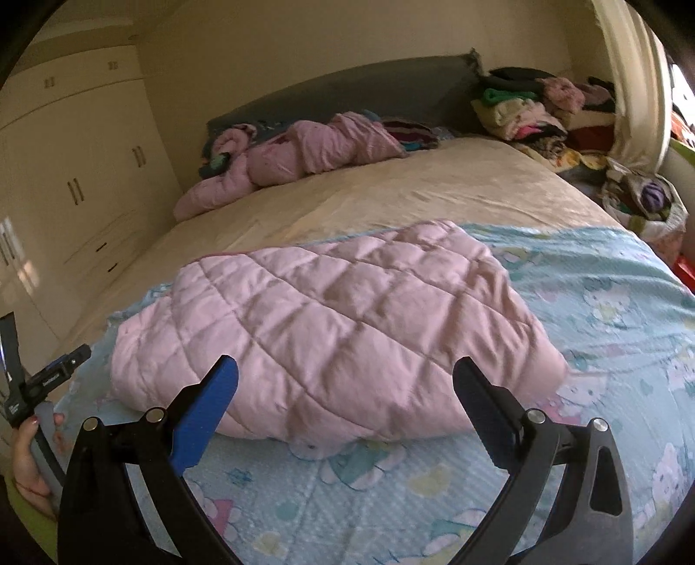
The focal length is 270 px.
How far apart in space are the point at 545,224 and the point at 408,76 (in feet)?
5.215

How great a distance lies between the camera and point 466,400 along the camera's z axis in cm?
9.0

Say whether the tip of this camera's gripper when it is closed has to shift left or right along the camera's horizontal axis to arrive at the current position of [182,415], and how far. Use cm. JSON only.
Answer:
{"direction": "left", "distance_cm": 5.2}

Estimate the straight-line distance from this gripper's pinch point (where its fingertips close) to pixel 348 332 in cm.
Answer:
9.7

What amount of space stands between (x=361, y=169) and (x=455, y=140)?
0.696m

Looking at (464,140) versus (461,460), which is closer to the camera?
(461,460)

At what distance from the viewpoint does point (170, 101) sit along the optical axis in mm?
1737

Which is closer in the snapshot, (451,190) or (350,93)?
(451,190)

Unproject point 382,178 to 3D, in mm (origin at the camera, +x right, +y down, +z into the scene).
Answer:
(130, -378, 886)

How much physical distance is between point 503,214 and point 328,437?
0.538 meters

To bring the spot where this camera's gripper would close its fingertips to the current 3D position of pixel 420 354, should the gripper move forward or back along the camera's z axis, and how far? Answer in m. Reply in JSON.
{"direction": "forward", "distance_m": 0.066}

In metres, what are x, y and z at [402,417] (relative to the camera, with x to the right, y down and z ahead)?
(0.043, 0.100, 0.181)

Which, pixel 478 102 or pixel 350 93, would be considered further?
pixel 350 93

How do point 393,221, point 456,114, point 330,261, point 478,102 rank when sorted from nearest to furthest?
point 330,261, point 393,221, point 478,102, point 456,114

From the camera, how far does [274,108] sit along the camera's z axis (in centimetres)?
163.1

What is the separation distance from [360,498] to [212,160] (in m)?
1.706

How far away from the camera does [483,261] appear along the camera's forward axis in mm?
268

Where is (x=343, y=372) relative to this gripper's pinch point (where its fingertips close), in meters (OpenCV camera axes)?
(-0.002, 0.029, 0.066)

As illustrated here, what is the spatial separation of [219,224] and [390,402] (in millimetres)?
1079

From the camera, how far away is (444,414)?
17.4 cm

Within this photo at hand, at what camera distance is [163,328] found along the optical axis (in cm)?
29.5

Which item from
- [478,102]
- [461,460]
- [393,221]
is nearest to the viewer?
[461,460]

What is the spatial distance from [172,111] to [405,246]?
2.879m

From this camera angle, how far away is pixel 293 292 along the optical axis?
29.2cm

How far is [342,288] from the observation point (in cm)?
27.4

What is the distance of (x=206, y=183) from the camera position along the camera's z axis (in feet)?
4.329

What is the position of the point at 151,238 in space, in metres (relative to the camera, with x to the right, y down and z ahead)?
(-1.834, -0.445, 2.013)
